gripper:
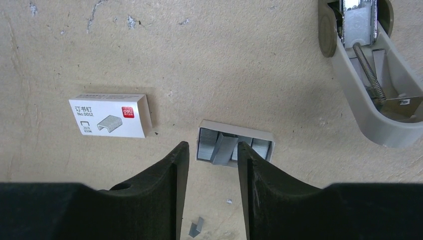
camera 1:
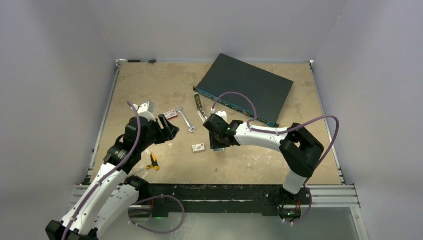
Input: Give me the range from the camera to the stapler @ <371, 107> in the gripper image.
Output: 8.3 centimeters
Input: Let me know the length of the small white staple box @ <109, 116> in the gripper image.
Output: 5.7 centimeters
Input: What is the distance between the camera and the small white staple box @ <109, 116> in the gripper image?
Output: 15.8 centimeters
